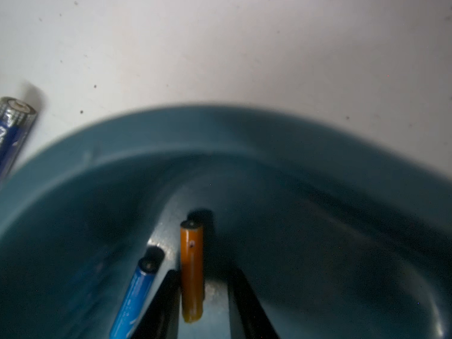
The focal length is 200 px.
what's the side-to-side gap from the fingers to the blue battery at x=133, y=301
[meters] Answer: 0.031 m to the left
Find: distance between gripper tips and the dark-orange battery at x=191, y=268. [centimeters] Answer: 1.5 cm
